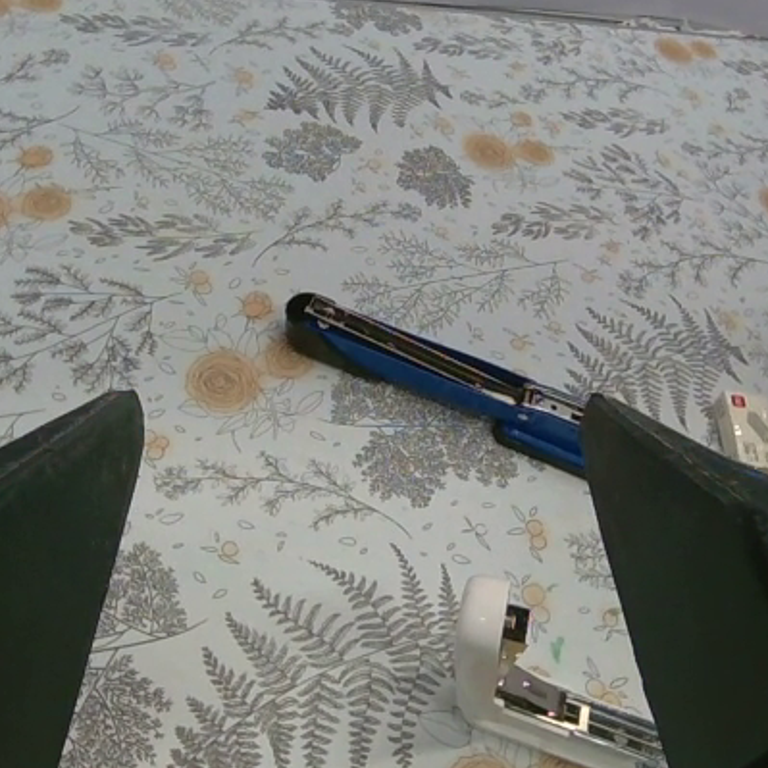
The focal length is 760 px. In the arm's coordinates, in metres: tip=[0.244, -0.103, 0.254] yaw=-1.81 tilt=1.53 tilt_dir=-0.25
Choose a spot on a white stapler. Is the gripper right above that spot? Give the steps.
White stapler: pixel (574, 730)
Where the gripper would land: (228, 676)
Gap right in the image ~ 0.151 m
Gap up in the image ~ -0.019 m
Image right, in the arm's axes = (cos(yaw), sin(yaw)) = (cos(-1.81), sin(-1.81)) = (-0.237, -0.972)
Image up, in the arm's axes = (-sin(yaw), cos(yaw)) = (0.972, -0.237)
Move = gap right * image right + gap up * image up = 0.151 * (-0.237, -0.972) + (-0.019) * (0.972, -0.237) = (-0.054, -0.142) m
Goal = tip + move = (0.244, -0.103) + (-0.054, -0.142) = (0.190, -0.245) m
Length of the move = sqrt((-0.054)**2 + (-0.142)**2) = 0.152 m
Lined up (within 0.02 m)? 0.152 >= 0.02, so no
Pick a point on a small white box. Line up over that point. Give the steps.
Small white box: pixel (751, 441)
Where the gripper would land: (228, 676)
Gap right in the image ~ 0.293 m
Gap up in the image ~ 0.142 m
Image right, in the arm's axes = (cos(yaw), sin(yaw)) = (cos(-1.81), sin(-1.81)) = (-0.237, -0.972)
Image up, in the arm's axes = (-sin(yaw), cos(yaw)) = (0.972, -0.237)
Move = gap right * image right + gap up * image up = 0.293 * (-0.237, -0.972) + 0.142 * (0.972, -0.237) = (0.069, -0.318) m
Goal = tip + move = (0.244, -0.103) + (0.069, -0.318) = (0.313, -0.421) m
Length of the move = sqrt(0.069**2 + (-0.318)**2) = 0.325 m
Lined up before the move (within 0.02 m)? 0.325 >= 0.02, so no
